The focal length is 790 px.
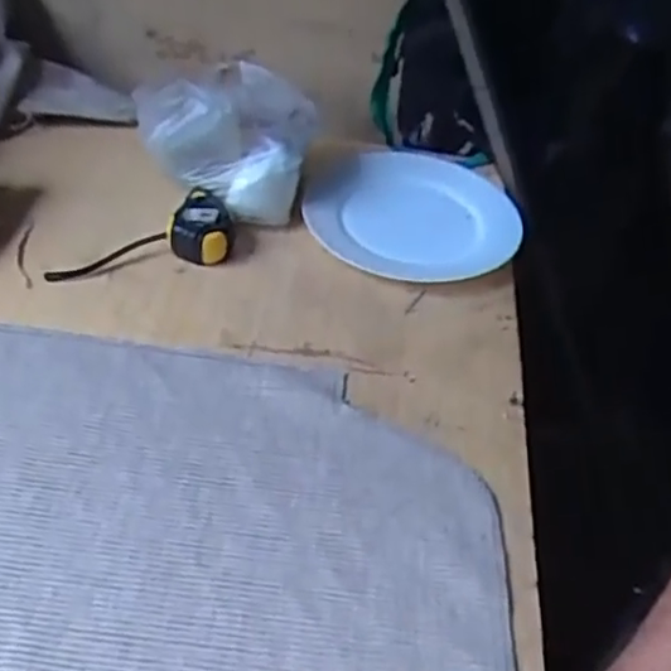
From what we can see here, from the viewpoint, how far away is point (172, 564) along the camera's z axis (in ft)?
1.872

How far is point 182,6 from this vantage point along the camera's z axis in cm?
128.1

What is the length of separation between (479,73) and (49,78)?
20.91 inches

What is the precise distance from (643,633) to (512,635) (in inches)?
6.65

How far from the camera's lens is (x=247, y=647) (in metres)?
0.532

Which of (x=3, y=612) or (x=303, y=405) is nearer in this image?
(x=3, y=612)

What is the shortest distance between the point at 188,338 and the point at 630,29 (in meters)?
0.610

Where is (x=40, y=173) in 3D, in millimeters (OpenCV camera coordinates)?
(-331, -182, 880)

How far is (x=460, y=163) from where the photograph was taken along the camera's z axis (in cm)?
100.8

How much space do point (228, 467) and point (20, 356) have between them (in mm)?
225

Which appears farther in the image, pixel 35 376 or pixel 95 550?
pixel 35 376

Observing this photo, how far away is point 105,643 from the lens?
52.0cm

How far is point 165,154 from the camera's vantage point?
2.874 ft

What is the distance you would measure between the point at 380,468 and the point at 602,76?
0.630 m

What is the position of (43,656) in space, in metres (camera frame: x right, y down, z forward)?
(-0.195, 0.215, 0.510)

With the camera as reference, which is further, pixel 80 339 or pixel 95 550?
pixel 80 339

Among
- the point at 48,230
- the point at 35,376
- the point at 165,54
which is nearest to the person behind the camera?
the point at 35,376

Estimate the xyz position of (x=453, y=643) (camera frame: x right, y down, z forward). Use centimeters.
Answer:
(8.3, 21.7, 55.0)

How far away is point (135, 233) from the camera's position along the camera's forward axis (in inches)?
32.79

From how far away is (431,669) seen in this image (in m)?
0.536

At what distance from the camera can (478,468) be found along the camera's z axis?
2.225 feet

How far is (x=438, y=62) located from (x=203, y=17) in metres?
0.548

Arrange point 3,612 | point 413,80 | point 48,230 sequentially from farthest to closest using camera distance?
point 413,80 → point 48,230 → point 3,612
